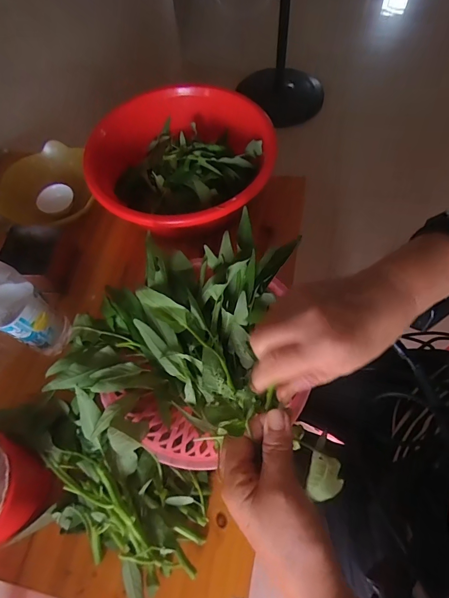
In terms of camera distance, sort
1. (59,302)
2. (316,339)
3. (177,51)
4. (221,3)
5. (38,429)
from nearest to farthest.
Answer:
(316,339) < (38,429) < (59,302) < (221,3) < (177,51)

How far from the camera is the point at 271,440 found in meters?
0.278

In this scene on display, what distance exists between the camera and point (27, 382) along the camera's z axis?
1.735ft

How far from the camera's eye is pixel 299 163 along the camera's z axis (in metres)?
1.813

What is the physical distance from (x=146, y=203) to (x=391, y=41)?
194.5cm

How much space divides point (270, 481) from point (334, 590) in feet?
0.243

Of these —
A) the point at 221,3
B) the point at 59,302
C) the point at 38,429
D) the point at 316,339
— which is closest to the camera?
the point at 316,339

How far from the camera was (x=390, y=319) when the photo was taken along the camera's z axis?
0.270m

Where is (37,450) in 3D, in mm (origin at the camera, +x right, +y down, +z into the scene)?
(-225, 182, 431)

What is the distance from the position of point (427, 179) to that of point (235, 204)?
1.845 m

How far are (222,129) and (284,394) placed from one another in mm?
562

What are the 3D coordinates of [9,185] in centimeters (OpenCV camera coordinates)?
(-36.4, -19.3, 60.8)

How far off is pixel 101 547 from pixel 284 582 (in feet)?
0.850

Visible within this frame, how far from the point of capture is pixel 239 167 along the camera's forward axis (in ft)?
1.939

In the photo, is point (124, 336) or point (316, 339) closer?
point (316, 339)

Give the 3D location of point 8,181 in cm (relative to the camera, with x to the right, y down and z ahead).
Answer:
(-36.6, -19.9, 60.8)

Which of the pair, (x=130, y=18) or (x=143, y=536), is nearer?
(x=143, y=536)

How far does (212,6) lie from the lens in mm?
1389

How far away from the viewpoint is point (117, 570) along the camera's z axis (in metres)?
0.415

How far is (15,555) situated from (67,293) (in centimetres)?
34.9

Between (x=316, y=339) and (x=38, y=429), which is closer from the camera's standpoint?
(x=316, y=339)

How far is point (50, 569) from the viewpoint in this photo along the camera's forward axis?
0.417 meters

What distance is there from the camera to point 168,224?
0.513 m
